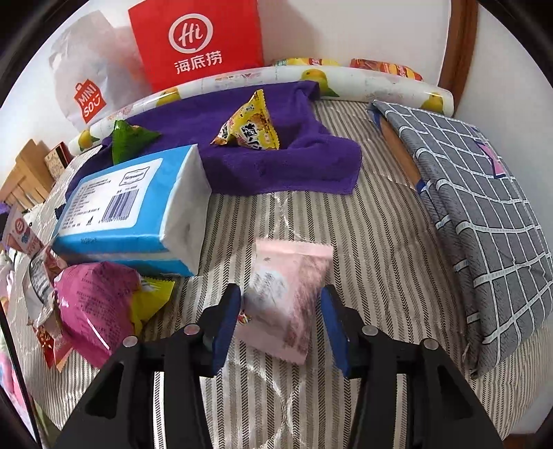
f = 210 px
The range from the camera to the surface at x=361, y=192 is 19cm.
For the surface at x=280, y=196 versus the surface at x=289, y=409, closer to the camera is the surface at x=289, y=409.
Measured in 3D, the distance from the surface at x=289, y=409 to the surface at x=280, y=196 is 17cm.
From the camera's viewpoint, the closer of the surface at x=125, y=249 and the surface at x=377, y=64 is the surface at x=125, y=249.
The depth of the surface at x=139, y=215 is 11cm.
